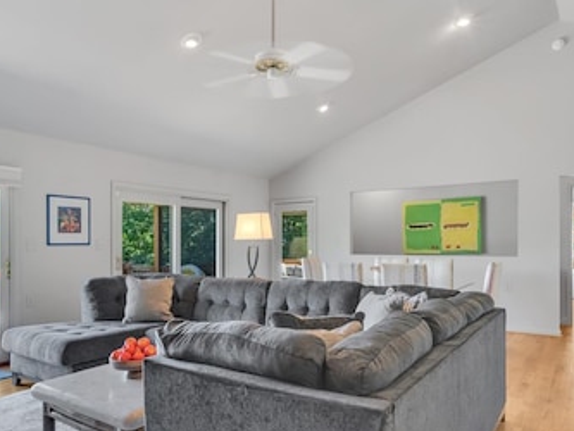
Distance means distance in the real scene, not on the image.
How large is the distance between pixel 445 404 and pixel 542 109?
550 cm

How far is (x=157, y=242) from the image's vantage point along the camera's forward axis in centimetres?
627

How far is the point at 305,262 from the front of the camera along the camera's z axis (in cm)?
582

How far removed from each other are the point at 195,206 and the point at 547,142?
4.57 m

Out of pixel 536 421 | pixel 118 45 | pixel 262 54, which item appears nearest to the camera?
pixel 262 54

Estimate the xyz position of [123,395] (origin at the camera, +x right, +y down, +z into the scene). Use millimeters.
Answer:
(-846, 927, 2331)

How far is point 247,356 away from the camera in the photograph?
153cm

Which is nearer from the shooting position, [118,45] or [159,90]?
[118,45]

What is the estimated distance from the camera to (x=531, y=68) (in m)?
6.35

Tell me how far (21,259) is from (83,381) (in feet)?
8.34

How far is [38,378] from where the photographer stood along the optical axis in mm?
3466

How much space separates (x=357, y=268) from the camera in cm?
549

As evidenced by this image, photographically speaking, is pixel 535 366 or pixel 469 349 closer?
pixel 469 349

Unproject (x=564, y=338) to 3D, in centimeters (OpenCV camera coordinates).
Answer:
(322, 147, 598)

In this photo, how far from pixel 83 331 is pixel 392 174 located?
4925 mm

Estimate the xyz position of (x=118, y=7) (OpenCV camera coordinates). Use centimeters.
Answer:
(-123, -148, 341)

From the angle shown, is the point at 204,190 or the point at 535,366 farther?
the point at 204,190

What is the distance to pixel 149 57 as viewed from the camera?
4122mm

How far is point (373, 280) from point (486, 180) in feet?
7.66

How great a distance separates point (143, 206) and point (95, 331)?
2.65 m

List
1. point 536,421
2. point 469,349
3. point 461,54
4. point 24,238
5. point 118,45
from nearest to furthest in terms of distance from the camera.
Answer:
1. point 469,349
2. point 536,421
3. point 118,45
4. point 24,238
5. point 461,54

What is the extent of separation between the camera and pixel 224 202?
737 cm

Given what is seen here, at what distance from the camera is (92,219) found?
526 centimetres
